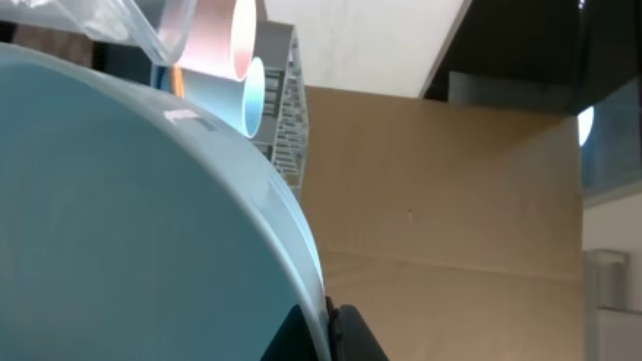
Camera distance of the spot at pixel <237, 342>?
=> About 0.140 m
how far the spot at pixel <136, 357> from the pale blue-white bowl at <38, 234>
=> About 0.048 m
Farther one, the spot at pixel <411, 279> or the pale blue-white bowl at <38, 234>?
=> The spot at pixel <411, 279>
Is the spot at pixel <426, 50> nearer to the point the photo was taken from than the spot at pixel <449, 170>?
=> Yep
Need the camera-distance difference: the spot at pixel <493, 146> minus the spot at pixel <136, 357>.
=> About 1.028 m
Tell me how far into the scene the spot at pixel <528, 285> sits, measured from the camera.
=> About 1.114 m
What distance is there between the spot at pixel <411, 279> and the spot at pixel <426, 50>?
=> About 0.524 m
